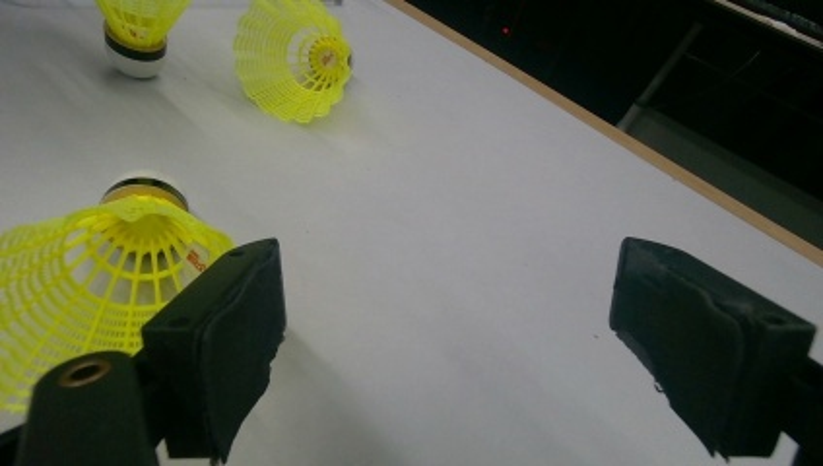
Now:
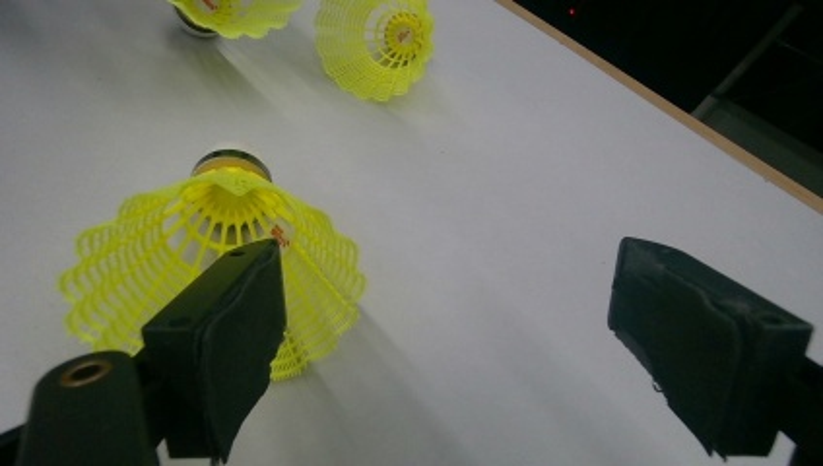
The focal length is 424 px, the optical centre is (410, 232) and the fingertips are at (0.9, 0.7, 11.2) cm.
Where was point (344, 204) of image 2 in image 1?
[267, 226]
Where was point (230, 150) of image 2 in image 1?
[140, 178]
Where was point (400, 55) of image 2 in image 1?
[325, 77]
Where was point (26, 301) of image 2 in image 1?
out of view
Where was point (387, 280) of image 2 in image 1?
[314, 298]
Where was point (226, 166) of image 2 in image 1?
[135, 194]
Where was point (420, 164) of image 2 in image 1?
[344, 182]
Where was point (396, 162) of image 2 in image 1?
[320, 181]
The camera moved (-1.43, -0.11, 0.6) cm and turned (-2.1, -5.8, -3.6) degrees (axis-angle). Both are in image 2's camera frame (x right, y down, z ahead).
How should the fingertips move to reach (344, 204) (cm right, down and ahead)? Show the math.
Match in image 1: (267, 226)
Lens distortion: small
Corrected for the turn = (267, 226) rotated by (2.1, 5.8, 3.6) degrees = (314, 203)
Shift in x = 314 − 344 = -30 px
Pixels from centre = 314 − 410 = -96 px
Depth = (focal length × move right − pixels from centre × move ahead) ÷ shift = (424 × (-1.43) − (-96) × 0.6) ÷ (-30) = (-606.32 − (-57.6)) ÷ (-30) = -548.72 ÷ (-30) = 18.3 cm
Right of the camera = (x − centre x) × depth ÷ focal length = (344 − 410) × 18.3 ÷ 424 = -2.8 cm
Down from the camera = (y − centre y) × depth ÷ focal length = (204 − 232) × 18.3 ÷ 424 = -1.2 cm
From the fingertips = (right, down, depth) − fingertips = (-2.8, -1.2, 18.3) − (0.9, 0.7, 11.2) = (-3.7, -1.9, 7.1) cm
Is that point where the fingertips would close? no
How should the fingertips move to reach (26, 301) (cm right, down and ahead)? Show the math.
Match in image 1: out of view, so can't triangulate
Depth by eye ≈ 11.8 cm
Right of the camera = (x − centre x) × depth ÷ focal length = (26 − 410) × 11.8 ÷ 424 = -10.7 cm
Down from the camera = (y − centre y) × depth ÷ focal length = (301 − 232) × 11.8 ÷ 424 = 1.9 cm
From the fingertips = (right, down, depth) − fingertips = (-10.7, 1.9, 11.8) − (0.9, 0.7, 11.2) = (-11.6, 1.2, 0.6) cm
Is that point where the fingertips would close? no
